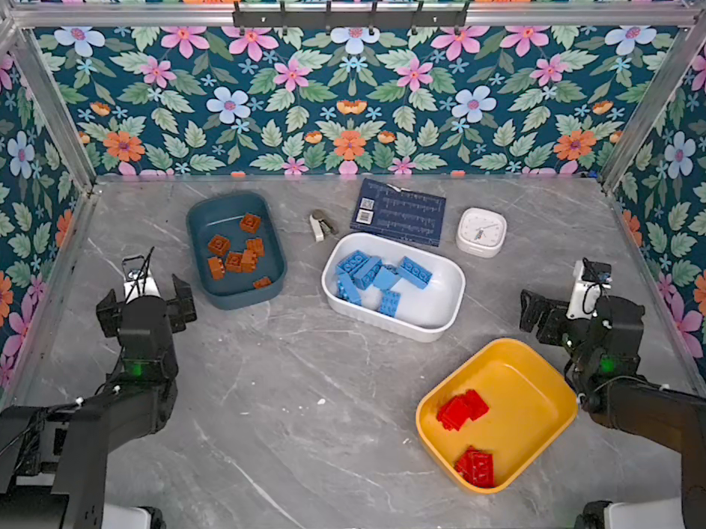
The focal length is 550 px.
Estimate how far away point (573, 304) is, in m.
0.823
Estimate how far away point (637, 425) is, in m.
0.617
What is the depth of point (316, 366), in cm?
95.0
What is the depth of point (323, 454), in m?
0.854
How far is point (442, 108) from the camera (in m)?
1.124
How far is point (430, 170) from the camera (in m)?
1.247
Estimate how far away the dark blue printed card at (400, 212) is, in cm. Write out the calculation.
Actual size: about 18.7 cm
Endpoints: (355, 202), (444, 221)
Apparent size = sqrt((444 - 355)^2 + (221 - 202)^2) = 91 px
Distance = focal length * actual size / apparent size = 550 * 18.7 / 91 = 113.0 cm
